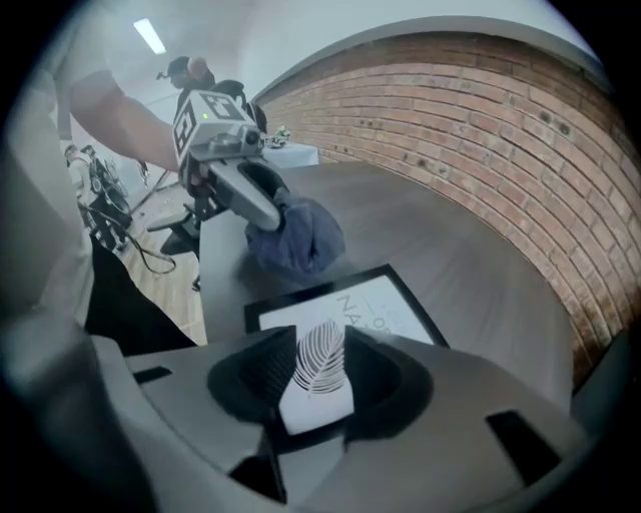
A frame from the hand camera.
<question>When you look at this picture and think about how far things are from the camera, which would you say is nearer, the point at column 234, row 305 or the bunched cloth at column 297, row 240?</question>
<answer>The bunched cloth at column 297, row 240 is closest.</answer>
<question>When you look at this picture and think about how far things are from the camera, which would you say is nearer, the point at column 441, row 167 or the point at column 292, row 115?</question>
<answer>The point at column 441, row 167 is closest.</answer>
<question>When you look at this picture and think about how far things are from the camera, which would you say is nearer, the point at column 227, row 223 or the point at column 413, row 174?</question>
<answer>The point at column 227, row 223 is closest.</answer>
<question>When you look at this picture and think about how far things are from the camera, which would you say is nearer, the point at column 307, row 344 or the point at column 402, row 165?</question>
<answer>The point at column 307, row 344 is closest.</answer>
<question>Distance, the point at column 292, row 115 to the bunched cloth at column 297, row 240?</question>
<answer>About 1722 mm.</answer>
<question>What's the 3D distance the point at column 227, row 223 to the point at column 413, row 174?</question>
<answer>I get 741 mm.</answer>
